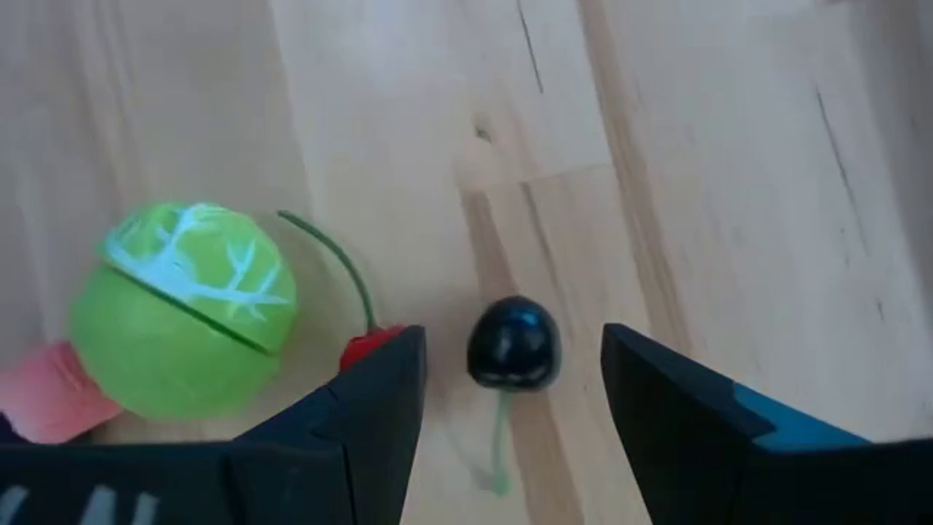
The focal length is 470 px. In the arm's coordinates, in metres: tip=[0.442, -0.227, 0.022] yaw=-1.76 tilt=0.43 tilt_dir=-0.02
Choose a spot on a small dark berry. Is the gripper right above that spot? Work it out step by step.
Small dark berry: at (512, 346)
Where the gripper would land: (519, 340)
Error right in the image ≈ -0.002 m
Error up in the image ≈ -0.001 m
Image right, in the arm's axes = (cos(yaw), sin(yaw)) = (cos(-1.76), sin(-1.76)) = (-0.188, -0.982)
Image up, in the arm's axes = (-sin(yaw), cos(yaw)) = (0.982, -0.188)
Move = error right · image right + error up · image up = -0.002 · (-0.188, -0.982) + (-0.001) · (0.982, -0.188) = (-0.001, 0.002) m
New position = tip + move = (0.442, -0.227) + (-0.001, 0.002) = (0.441, -0.225) m
Length of the move = √((-0.001)² + 0.002²) = 0.002 m
Lined up (within 0.02 m)? 0.002 < 0.02, so yes
